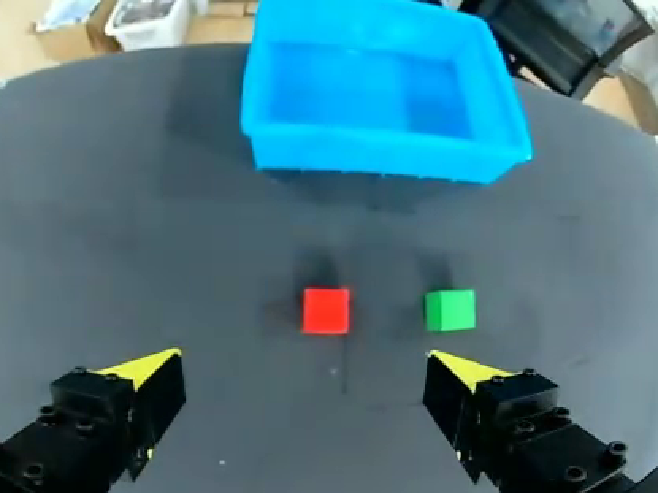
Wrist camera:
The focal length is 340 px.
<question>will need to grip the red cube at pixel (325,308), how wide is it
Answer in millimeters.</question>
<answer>Somewhere near 33 millimeters.</answer>
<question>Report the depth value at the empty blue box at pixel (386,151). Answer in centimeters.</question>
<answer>Looks like 24 centimeters.</answer>
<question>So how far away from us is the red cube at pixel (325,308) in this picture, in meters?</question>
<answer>It's 0.22 meters away.</answer>
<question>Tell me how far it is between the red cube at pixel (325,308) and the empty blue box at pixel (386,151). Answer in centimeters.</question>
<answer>I get 12 centimeters.</answer>
